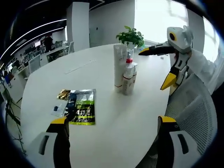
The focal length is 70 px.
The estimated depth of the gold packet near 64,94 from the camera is 11.1 inches.
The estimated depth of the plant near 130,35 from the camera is 31.2 inches.
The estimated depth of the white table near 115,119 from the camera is 8.5 inches.
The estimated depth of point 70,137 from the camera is 5.9 inches.
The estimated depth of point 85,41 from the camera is 97.1 inches.
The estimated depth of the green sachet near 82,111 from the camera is 9.0 inches.
